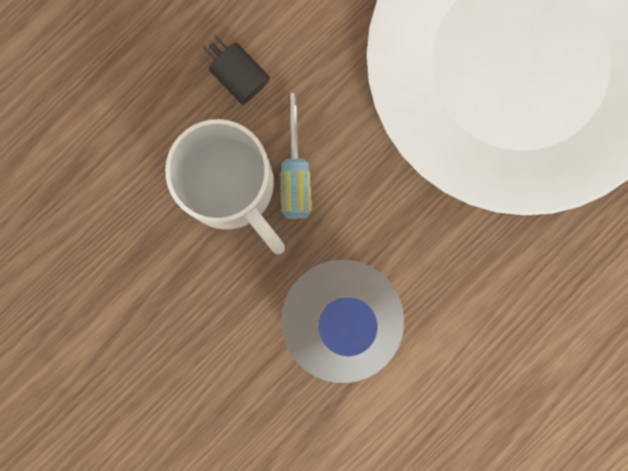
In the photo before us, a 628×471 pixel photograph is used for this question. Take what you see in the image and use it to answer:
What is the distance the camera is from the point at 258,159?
2.723 feet

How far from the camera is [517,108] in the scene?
0.832 meters

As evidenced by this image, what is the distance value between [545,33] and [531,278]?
19.7 centimetres

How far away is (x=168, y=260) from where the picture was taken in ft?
2.722

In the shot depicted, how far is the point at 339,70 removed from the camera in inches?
32.99

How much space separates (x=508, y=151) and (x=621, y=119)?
93 mm

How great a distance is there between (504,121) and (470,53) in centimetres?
6.1

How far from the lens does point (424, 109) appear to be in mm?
827

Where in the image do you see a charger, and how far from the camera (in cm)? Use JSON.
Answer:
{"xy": [237, 71], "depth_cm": 81.2}

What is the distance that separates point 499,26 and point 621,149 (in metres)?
0.138

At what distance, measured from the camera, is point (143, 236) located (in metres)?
0.831

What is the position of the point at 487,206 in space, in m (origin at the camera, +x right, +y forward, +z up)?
(0.135, 0.810, 0.023)

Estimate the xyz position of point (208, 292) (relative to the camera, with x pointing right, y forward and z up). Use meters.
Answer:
(-0.084, 0.828, -0.046)

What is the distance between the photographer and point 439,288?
828 millimetres

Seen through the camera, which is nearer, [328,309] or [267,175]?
[328,309]

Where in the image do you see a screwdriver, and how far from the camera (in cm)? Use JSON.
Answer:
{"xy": [294, 174], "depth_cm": 81.1}

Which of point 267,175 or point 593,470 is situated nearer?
point 267,175

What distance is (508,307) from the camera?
827 mm
